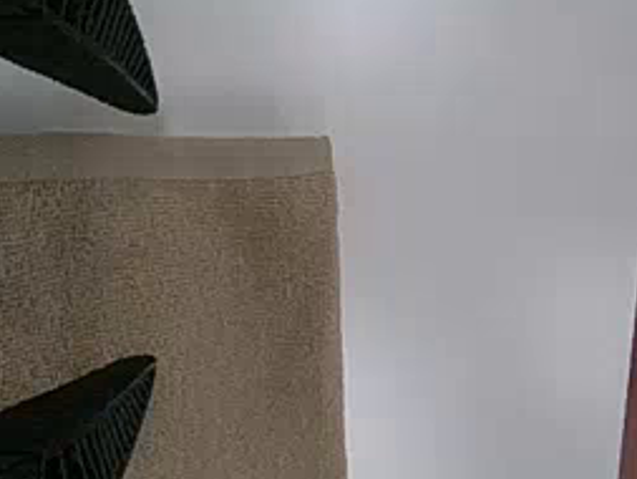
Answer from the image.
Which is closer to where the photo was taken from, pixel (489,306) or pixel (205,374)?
pixel (205,374)

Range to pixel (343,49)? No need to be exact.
~26 centimetres

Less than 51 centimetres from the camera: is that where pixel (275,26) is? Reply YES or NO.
YES

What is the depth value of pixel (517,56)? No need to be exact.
~34 centimetres

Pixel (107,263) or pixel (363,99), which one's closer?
pixel (107,263)

